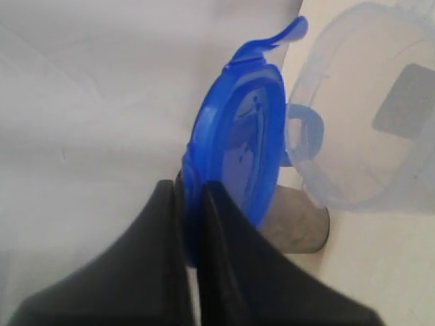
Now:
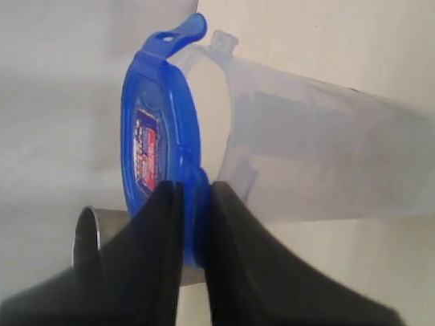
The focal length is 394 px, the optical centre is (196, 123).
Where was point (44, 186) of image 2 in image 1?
[142, 137]
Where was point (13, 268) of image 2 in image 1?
[107, 208]
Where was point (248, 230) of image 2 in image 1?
on the gripper
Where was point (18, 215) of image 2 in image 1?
[116, 161]
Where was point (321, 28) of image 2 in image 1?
out of view
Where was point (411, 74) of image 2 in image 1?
out of view
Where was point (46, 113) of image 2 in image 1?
[150, 67]
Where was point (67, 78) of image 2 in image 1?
[174, 34]
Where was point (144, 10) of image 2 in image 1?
out of view
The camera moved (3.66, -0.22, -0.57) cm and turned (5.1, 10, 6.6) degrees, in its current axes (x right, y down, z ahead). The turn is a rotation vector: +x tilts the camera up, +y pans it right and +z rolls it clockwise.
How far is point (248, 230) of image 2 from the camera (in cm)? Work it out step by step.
Same point in image 1: it moves with the camera, so can't triangulate
Estimated depth ≈ 8.5 cm
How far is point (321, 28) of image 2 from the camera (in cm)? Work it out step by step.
Same point in image 1: out of view, so can't triangulate
Estimated depth ≈ 33.7 cm
